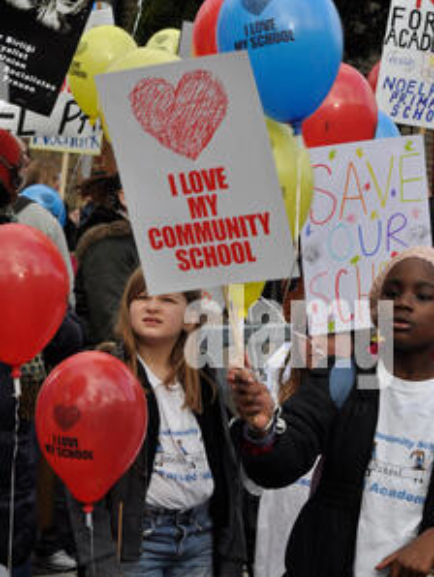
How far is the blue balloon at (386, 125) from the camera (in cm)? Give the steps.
Edge pixels: (381, 111), (380, 138)
True size ≈ 11.3 cm
Size in pixels = √((381 - 380)² + (138 - 111)²) = 27 px
Focal length ≈ 1320 px
Distance = focal length · true size / size in pixels = 1320 · 11.3 / 27 = 552.4 cm
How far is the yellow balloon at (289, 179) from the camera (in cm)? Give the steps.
Edge pixels: (267, 118), (295, 242)
True size ≈ 35.3 cm
Size in pixels = √((295 - 267)² + (242 - 118)²) = 127 px
Distance = focal length · true size / size in pixels = 1320 · 35.3 / 127 = 366.9 cm
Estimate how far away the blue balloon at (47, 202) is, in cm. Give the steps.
Edge pixels: (22, 189), (66, 223)
True size ≈ 28.6 cm
Size in pixels = √((66 - 22)² + (223 - 189)²) = 56 px
Distance = focal length · true size / size in pixels = 1320 · 28.6 / 56 = 674.1 cm
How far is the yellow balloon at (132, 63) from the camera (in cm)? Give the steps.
Edge pixels: (177, 55), (108, 141)
True size ≈ 37.7 cm
Size in pixels = √((177 - 108)² + (141 - 55)²) = 110 px
Distance = focal length · true size / size in pixels = 1320 · 37.7 / 110 = 452.4 cm
